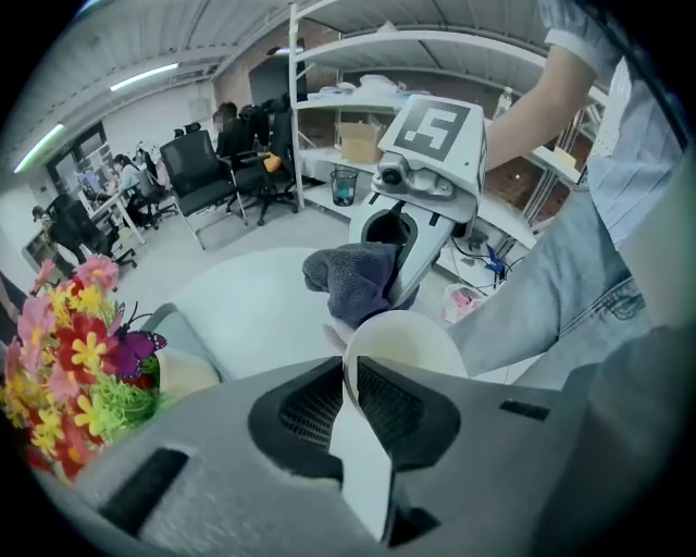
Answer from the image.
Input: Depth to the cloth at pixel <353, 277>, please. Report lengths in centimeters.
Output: Close to 11.6 cm.
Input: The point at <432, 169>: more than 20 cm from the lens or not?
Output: no
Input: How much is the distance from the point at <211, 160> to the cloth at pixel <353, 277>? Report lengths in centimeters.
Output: Just about 183.6 cm.
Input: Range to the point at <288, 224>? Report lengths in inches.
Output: Around 58.0 in.
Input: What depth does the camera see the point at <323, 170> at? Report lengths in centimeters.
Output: Around 200.0 cm.
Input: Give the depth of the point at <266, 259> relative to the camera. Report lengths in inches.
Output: The point at <266, 259> sits about 10.5 in away.
